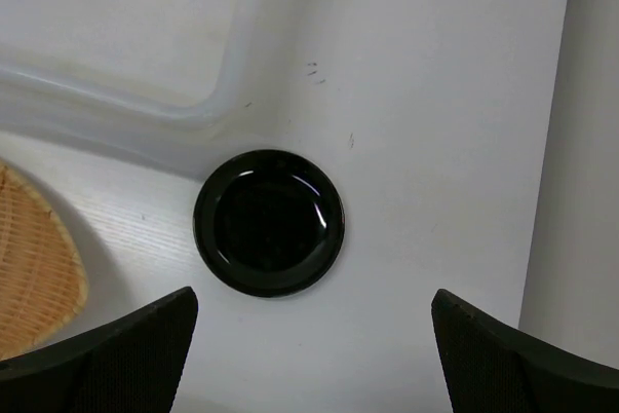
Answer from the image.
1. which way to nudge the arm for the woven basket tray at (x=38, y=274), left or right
left
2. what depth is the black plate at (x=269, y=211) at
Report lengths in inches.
approx. 16.0 in
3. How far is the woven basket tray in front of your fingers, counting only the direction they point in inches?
approx. 5.0 in
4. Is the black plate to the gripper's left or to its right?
left
